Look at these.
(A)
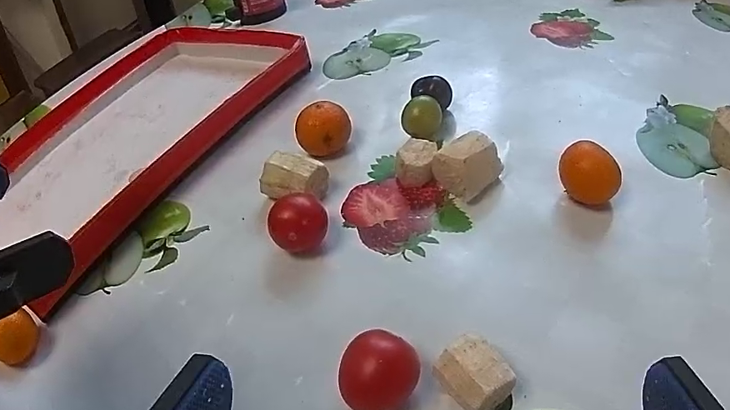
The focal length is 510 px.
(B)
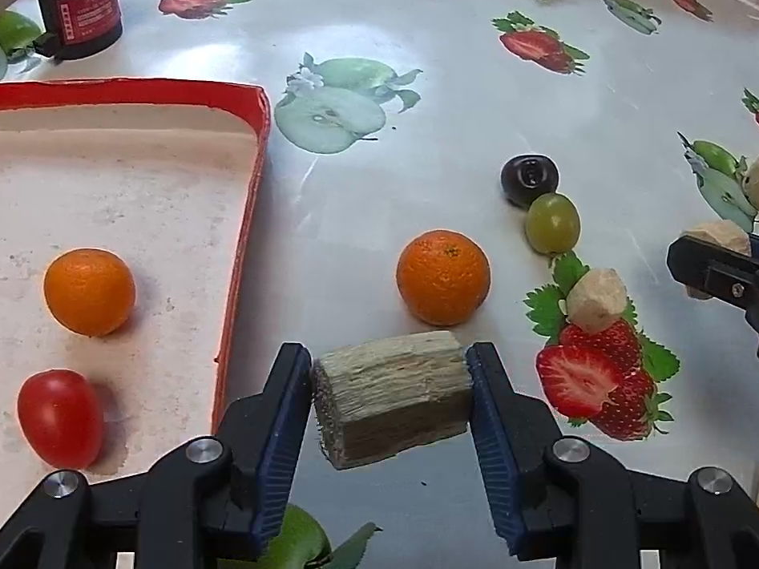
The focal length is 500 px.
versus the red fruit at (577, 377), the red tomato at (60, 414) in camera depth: closer
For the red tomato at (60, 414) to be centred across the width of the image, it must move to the right.
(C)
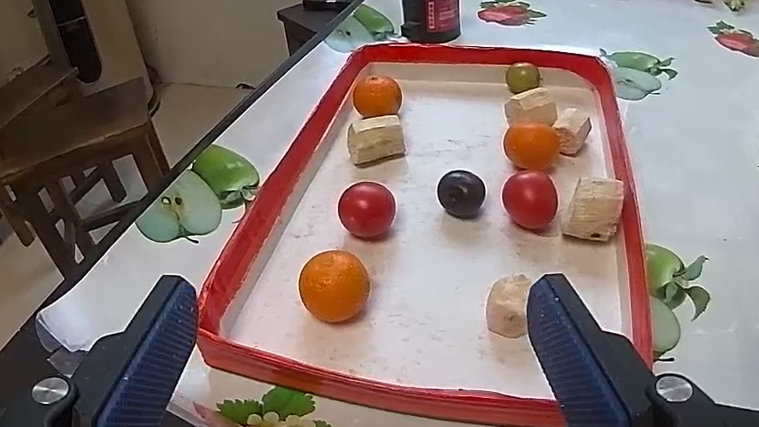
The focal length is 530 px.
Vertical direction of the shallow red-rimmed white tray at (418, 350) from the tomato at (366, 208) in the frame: down
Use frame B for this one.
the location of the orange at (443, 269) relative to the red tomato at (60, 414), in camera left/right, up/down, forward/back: 122 mm to the right, 43 mm up and 54 mm forward
